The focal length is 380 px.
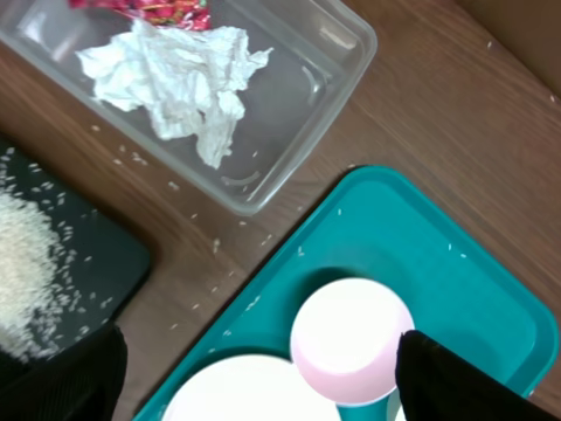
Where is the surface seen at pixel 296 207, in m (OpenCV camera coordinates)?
(0.016, -0.003, 0.409)

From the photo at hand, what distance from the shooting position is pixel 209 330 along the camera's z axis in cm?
37.9

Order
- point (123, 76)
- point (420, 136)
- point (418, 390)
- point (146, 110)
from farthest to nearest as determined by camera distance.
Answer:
1. point (420, 136)
2. point (146, 110)
3. point (123, 76)
4. point (418, 390)

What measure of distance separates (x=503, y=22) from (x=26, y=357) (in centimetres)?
61.1

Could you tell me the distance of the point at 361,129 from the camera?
1.379 feet

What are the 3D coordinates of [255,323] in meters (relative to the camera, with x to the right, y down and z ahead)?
(-0.027, 0.119, 0.399)

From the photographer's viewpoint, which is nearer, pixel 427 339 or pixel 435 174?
pixel 427 339

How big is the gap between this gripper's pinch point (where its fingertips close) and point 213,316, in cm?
31.8

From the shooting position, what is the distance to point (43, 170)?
0.375 m

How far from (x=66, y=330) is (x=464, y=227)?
0.440 metres

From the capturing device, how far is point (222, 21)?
1.308ft

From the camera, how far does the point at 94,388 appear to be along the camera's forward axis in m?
0.077

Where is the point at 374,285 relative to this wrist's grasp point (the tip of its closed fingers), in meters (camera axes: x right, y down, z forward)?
(0.094, 0.038, 0.269)

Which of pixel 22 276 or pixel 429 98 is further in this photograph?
pixel 429 98

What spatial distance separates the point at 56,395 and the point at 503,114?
497 millimetres

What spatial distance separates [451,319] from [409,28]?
1.072ft

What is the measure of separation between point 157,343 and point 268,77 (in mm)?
303

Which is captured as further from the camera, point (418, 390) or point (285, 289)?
point (285, 289)

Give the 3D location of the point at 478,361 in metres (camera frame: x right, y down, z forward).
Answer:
(0.219, 0.168, 0.426)

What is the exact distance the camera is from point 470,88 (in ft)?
1.433

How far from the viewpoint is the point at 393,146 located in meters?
0.424

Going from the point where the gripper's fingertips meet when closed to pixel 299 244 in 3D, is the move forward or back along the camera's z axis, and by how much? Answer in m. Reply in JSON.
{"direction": "forward", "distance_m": 0.310}

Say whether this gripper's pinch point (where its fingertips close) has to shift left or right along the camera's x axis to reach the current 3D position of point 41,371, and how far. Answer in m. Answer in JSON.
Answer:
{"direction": "left", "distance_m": 0.038}

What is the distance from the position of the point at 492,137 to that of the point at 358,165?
16.0 centimetres

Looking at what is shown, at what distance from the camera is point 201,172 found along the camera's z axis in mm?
393

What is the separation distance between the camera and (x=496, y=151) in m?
0.439

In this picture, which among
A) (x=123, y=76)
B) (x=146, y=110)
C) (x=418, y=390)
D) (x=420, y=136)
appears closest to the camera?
(x=418, y=390)
